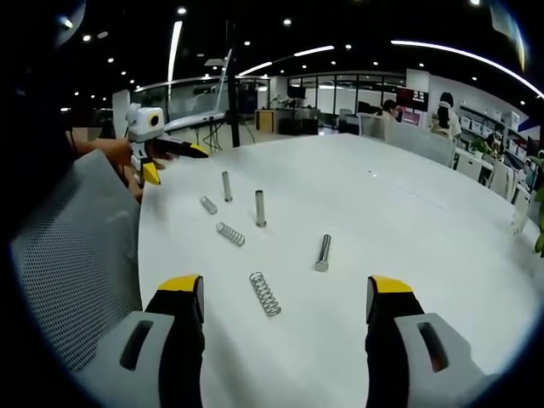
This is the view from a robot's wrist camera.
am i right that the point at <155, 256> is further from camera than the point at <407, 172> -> No
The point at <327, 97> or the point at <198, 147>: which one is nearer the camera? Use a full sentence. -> Of the point at <327, 97> and the point at <198, 147>, the one in front from the camera's view is the point at <198, 147>.
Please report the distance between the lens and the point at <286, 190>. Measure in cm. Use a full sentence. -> The point at <286, 190> lies at roughly 39.0 cm from the camera.
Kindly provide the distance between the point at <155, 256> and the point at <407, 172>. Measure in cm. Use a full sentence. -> The Euclidean distance from the point at <155, 256> to the point at <407, 172> measures 73.3 cm.
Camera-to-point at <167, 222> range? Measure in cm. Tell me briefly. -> The scene depth at the point at <167, 222> is 28.9 cm.
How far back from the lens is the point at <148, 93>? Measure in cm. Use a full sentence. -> The point at <148, 93> appears at a camera distance of 375.4 cm.
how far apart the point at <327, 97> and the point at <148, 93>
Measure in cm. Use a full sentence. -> Taking depth into account, the point at <327, 97> and the point at <148, 93> are 578.8 cm apart.
